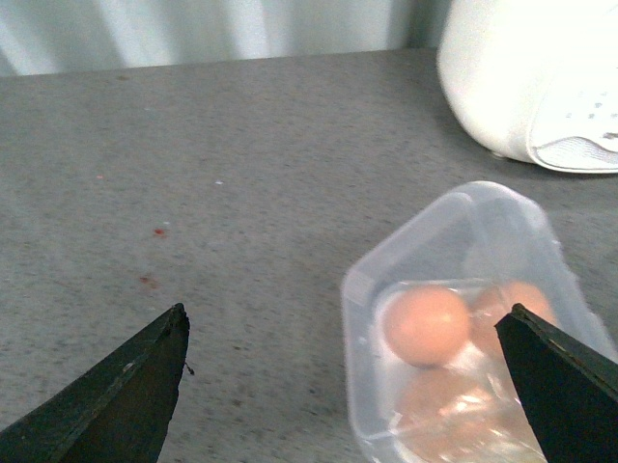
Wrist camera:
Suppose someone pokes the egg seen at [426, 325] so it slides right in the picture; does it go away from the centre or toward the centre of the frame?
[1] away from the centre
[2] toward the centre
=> 1
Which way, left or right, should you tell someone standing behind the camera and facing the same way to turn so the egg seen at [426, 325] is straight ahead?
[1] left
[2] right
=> 2
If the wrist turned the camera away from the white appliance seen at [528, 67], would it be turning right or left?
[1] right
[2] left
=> 2
